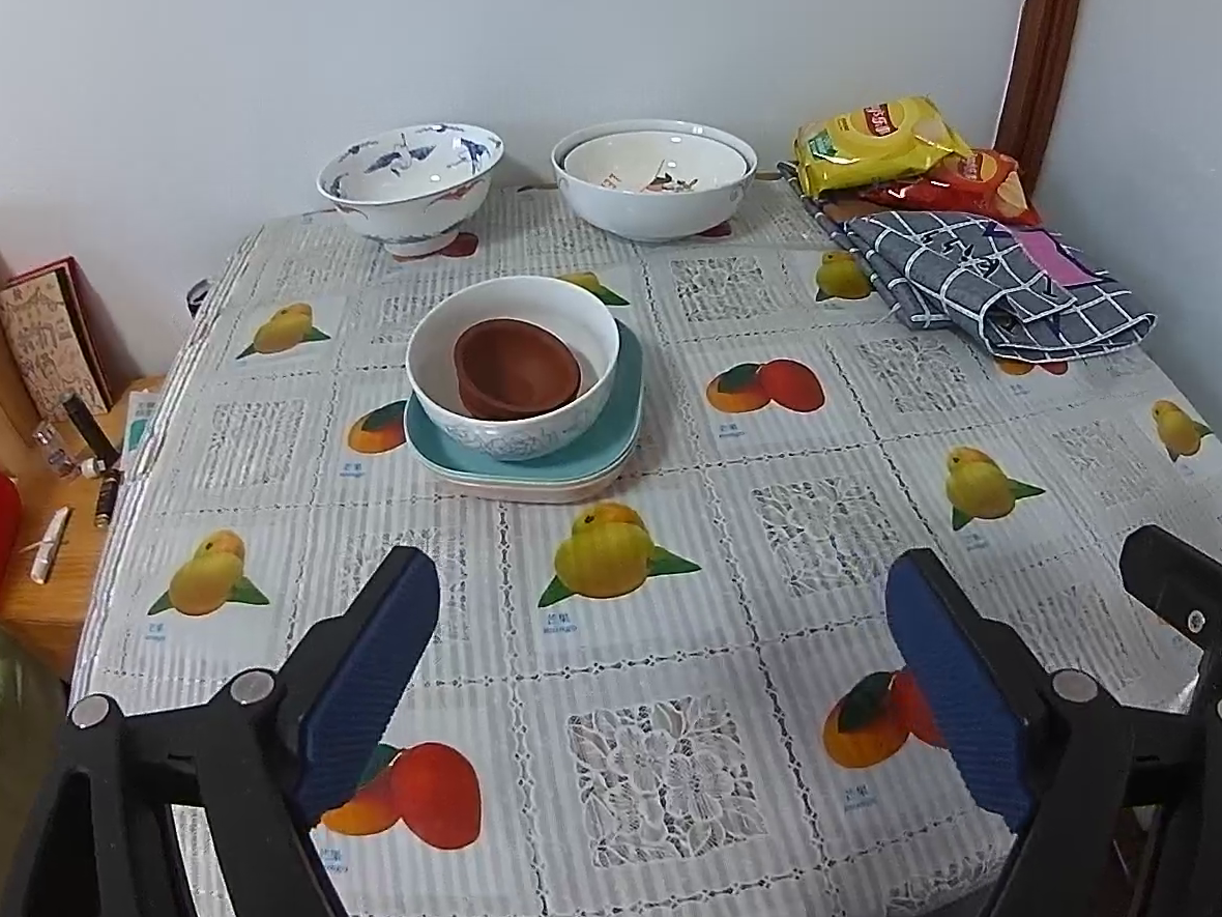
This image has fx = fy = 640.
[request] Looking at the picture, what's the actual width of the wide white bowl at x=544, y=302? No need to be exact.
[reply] about 12 centimetres
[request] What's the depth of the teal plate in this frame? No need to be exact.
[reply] about 36 centimetres
